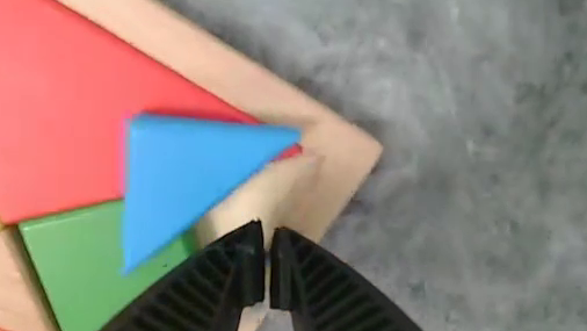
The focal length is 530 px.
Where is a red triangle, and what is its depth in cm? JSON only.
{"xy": [53, 99], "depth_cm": 11.2}
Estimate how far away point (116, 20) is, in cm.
10.9
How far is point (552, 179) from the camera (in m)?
0.134
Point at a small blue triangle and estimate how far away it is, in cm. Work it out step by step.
Pixel: (187, 179)
Edge pixels: (146, 114), (214, 205)
Size in the image = √((214 − 146)² + (205 − 114)²) = 114 px
Actual size ≈ 2.5 cm
Distance = focal length × actual size / size in the image = 530 × 2.5 / 114 = 11.6 cm
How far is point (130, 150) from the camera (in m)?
0.112
